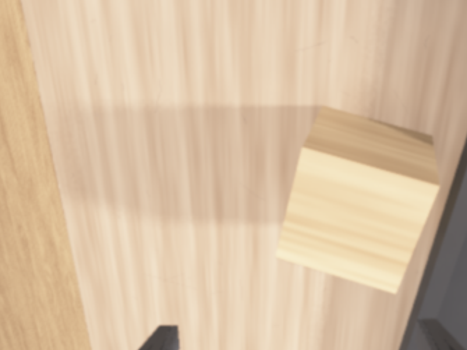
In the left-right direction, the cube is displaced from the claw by 2 cm to the right.
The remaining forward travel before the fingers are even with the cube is 3 cm.
